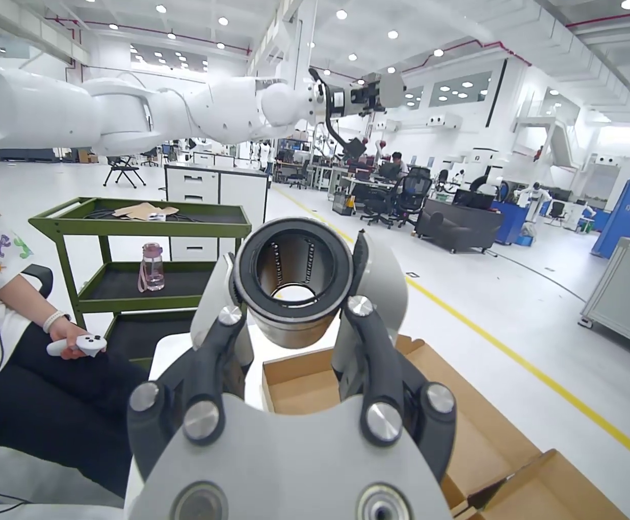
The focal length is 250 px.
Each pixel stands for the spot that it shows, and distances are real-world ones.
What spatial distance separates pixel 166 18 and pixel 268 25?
2.35 meters

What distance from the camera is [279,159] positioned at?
6016 millimetres

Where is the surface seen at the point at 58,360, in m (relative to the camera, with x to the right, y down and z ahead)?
(-0.639, 0.252, 0.547)

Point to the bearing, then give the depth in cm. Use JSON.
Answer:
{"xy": [291, 320], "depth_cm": 9.7}

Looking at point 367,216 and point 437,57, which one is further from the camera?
point 437,57

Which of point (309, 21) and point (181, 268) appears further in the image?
point (309, 21)

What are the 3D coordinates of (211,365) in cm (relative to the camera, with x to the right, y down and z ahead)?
(-3.1, 3.1, 7.0)

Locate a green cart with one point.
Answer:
(139, 218)

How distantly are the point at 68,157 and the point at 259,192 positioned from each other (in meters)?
6.20

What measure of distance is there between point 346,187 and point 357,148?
4.29m

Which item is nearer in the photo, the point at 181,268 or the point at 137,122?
the point at 137,122

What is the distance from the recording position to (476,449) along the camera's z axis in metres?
0.43

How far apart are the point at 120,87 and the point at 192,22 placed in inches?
281.24

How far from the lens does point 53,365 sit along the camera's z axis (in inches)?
21.19

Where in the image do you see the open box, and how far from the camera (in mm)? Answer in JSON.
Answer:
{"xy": [302, 373], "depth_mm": 537}

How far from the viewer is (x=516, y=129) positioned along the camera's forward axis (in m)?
4.66

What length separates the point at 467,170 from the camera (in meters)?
3.14

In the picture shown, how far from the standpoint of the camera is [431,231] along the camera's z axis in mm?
3506

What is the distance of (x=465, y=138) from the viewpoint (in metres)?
5.15

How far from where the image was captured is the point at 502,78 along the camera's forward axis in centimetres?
451.2
